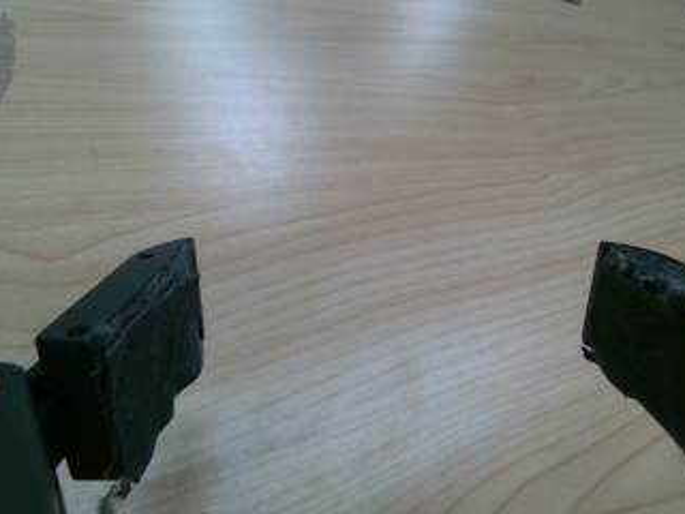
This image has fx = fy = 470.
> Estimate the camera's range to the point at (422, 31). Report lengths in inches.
The point at (422, 31) has a depth from the camera of 12.7 in.
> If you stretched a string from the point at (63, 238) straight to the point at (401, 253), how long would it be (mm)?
The 3D distance between the point at (63, 238) and the point at (401, 253) comes to 115 mm.
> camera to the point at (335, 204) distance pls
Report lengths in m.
The camera sees the point at (335, 204) at a depth of 0.186 m.
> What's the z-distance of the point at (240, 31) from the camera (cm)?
From the lens, the point at (240, 31) is about 26.1 cm away.
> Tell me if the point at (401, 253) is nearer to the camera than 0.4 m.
yes
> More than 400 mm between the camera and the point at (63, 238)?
no
